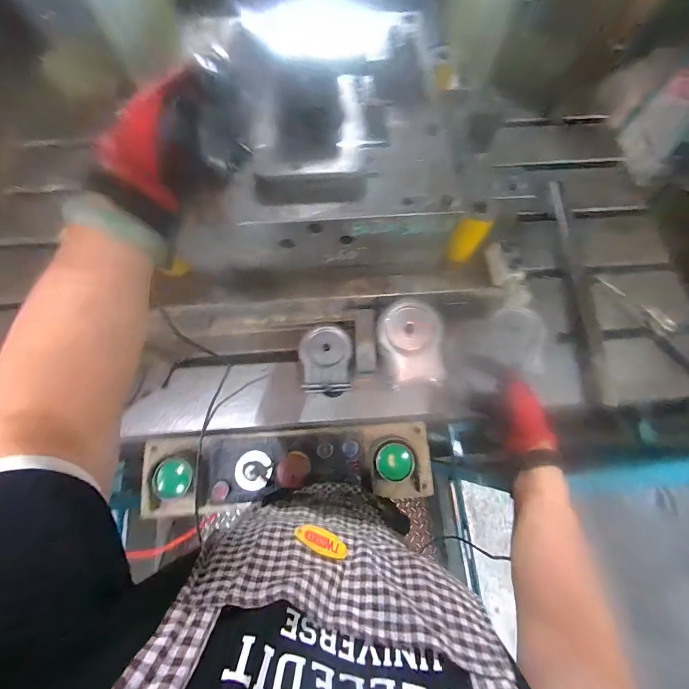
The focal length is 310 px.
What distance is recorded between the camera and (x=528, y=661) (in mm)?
298

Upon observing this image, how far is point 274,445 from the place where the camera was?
1.973ft

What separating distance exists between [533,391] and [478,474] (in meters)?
0.364

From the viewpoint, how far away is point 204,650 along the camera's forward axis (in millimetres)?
171

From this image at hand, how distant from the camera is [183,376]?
0.589 meters

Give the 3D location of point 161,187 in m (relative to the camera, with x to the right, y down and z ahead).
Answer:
(-0.153, -0.131, 0.262)

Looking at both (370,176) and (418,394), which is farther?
(418,394)

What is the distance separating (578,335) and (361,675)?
650 mm

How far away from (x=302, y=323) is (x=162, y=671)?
47.1 cm

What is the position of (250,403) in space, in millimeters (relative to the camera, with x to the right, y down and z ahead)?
(-172, 108, 578)

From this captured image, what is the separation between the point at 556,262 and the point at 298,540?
0.705 metres

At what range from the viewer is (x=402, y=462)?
0.627 meters

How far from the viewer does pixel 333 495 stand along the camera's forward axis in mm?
481

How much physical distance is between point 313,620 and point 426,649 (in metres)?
0.074

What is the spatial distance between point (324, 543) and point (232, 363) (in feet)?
1.320

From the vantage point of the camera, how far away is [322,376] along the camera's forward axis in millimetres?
551

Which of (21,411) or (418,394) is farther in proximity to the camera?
(418,394)

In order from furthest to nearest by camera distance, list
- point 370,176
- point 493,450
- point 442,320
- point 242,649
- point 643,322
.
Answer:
point 493,450 > point 643,322 > point 442,320 > point 370,176 > point 242,649

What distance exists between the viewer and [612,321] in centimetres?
65.3

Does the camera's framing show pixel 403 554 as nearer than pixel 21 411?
No

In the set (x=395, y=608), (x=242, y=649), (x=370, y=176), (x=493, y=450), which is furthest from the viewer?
(x=493, y=450)

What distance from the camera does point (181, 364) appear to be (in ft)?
1.936

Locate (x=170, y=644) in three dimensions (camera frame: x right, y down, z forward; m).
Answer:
(-0.092, 0.159, 0.167)
